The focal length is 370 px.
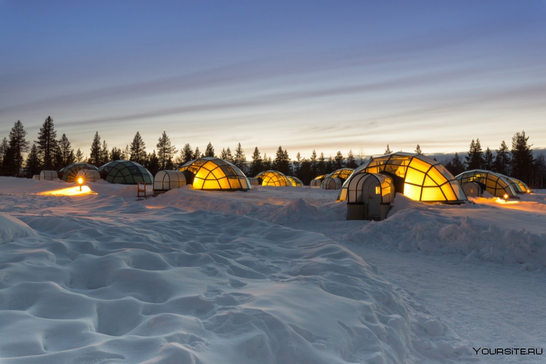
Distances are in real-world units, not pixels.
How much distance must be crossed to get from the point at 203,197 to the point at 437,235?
518 inches

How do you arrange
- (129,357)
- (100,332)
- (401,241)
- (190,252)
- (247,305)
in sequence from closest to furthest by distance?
(129,357) → (100,332) → (247,305) → (190,252) → (401,241)

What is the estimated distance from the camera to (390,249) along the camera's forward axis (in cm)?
1069

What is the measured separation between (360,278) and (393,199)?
1255 centimetres

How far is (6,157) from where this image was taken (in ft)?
229

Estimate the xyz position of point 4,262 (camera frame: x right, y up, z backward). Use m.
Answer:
(-3.74, -1.12, -5.17)

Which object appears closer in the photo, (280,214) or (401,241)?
(401,241)

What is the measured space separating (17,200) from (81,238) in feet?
49.3

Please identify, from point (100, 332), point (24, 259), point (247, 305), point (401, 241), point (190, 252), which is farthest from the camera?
point (401, 241)

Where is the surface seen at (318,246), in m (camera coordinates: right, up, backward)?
(1.06, -1.50, -8.65)

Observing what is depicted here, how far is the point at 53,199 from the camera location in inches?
797

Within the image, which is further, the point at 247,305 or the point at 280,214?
the point at 280,214

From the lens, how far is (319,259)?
7254mm

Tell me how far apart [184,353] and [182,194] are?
1972 cm

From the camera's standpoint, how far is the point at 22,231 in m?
6.89

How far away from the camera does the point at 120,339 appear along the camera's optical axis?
326cm

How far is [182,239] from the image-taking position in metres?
8.59

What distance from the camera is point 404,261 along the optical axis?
9297 mm

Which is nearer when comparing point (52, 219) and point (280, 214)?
point (52, 219)

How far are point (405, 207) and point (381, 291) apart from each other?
1244cm

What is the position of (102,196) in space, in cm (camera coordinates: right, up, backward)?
(-931, -82, -2020)

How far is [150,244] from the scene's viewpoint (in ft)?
24.0

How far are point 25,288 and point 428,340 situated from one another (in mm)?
4926
